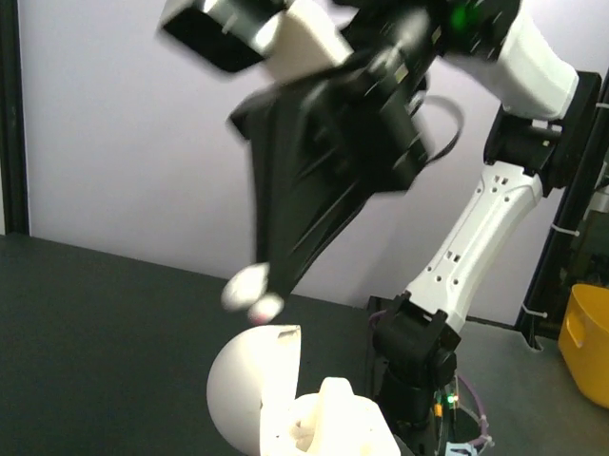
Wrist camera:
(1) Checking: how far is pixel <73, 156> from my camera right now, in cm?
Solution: About 79.0 centimetres
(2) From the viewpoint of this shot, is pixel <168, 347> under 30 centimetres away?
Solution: No
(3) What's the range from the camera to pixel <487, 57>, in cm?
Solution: About 30.5 centimetres
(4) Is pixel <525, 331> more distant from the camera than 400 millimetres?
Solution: Yes
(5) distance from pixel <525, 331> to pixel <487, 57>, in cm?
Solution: About 58.8 centimetres
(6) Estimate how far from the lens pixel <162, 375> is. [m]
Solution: About 0.505 metres
